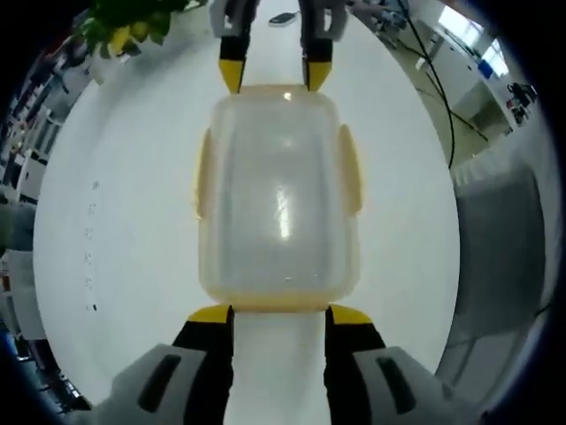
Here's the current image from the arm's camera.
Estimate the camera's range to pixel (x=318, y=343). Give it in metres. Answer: ~0.170 m
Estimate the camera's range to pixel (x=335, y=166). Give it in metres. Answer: ~0.196 m
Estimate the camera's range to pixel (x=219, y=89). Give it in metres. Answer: ~0.227 m
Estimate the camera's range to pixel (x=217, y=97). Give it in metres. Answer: ~0.223 m
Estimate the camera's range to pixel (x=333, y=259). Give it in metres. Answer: ~0.177 m
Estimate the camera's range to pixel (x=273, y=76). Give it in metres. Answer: ~0.231 m
